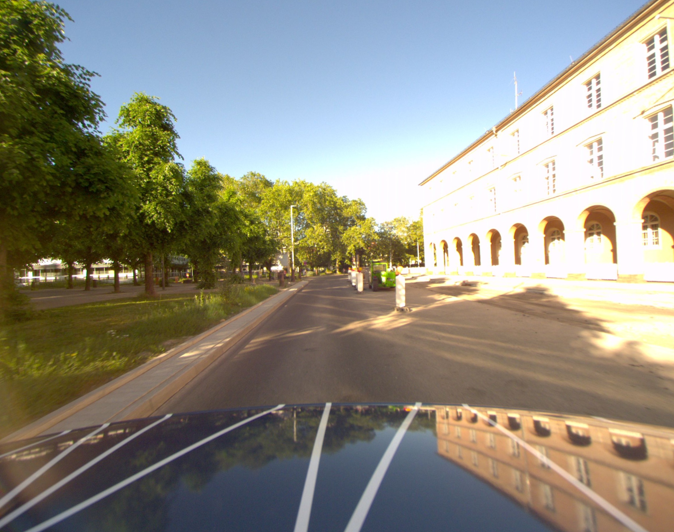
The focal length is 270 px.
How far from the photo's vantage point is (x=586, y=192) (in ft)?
55.9

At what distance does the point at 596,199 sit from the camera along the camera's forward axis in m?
16.5

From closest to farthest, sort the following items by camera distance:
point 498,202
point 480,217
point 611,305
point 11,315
point 11,315
point 611,305
point 498,202
point 480,217

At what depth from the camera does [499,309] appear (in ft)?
34.4

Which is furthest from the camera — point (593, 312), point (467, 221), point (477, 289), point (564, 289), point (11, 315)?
point (467, 221)

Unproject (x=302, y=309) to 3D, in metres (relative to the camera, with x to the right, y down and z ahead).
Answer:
(-1.39, 1.74, 10.65)

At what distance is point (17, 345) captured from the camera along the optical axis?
5.64 m

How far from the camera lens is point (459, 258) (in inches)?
1464

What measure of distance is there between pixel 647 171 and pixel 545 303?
9491 mm

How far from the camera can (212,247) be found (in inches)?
813

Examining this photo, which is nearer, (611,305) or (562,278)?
(611,305)

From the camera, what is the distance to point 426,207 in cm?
3932

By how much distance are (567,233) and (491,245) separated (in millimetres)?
12518

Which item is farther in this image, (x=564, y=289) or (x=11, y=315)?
(x=564, y=289)

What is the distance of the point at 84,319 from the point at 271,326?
6.29m

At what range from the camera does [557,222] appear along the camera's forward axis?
22.6 m

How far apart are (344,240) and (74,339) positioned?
53080 millimetres

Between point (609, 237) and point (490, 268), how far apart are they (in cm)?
913

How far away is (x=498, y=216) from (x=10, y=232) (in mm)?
30102

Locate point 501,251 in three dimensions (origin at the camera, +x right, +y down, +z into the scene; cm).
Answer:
(1789, -152, 2968)

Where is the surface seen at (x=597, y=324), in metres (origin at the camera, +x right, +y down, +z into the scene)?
(7.42, 1.67, 7.81)

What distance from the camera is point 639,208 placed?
48.1 feet
